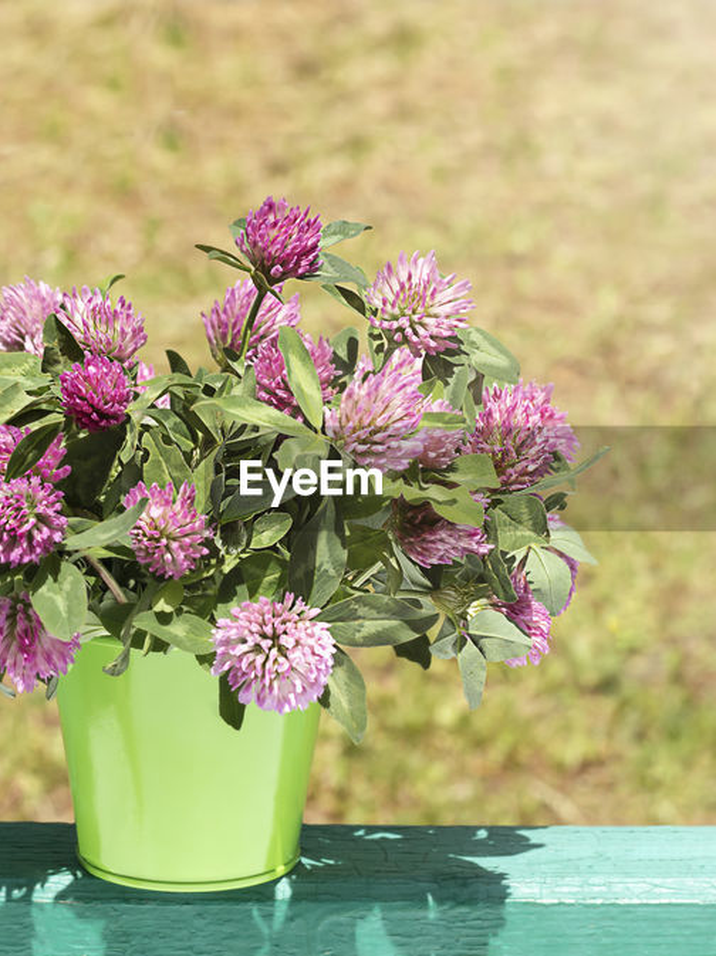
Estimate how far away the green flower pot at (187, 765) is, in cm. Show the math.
Endpoints: (60, 724), (319, 724)
Physical size ≈ 8.8 cm
Size in the image = 319 - 60 = 259 px
Focal length ≈ 4520 px
Distance = focal length × physical size / size in the image = 4520 × 8.8 / 259 = 153.6 cm
